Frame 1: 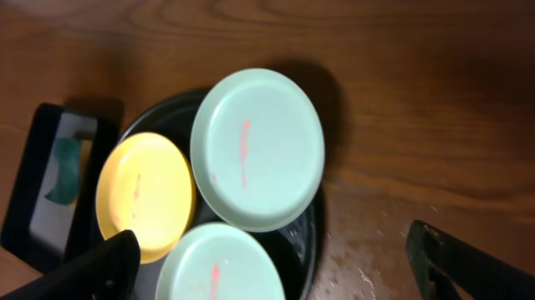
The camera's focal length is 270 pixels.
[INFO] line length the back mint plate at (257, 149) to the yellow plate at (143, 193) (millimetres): 203
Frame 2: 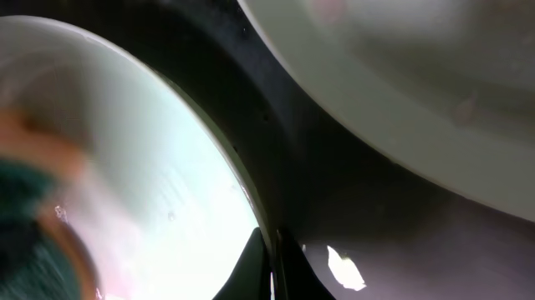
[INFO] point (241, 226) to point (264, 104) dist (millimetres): 47
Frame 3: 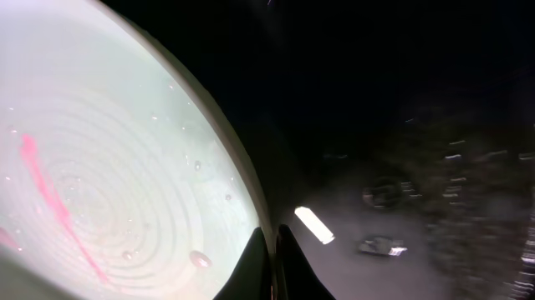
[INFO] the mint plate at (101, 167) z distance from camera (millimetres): 121
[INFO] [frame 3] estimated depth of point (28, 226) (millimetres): 147
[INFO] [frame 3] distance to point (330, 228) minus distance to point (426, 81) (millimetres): 28
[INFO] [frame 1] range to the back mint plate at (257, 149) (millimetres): 336
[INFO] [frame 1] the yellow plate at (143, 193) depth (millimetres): 413
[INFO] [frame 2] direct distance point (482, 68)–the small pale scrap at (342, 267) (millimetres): 75
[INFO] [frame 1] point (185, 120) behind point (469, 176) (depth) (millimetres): 143
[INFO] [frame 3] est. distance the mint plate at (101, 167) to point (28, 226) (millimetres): 71
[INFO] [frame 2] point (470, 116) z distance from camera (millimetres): 73
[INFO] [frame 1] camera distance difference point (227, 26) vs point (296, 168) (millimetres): 92
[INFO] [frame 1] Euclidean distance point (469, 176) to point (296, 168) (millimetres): 168
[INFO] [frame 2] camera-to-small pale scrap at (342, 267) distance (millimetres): 97
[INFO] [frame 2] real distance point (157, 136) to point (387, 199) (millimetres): 88
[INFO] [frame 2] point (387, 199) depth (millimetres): 86
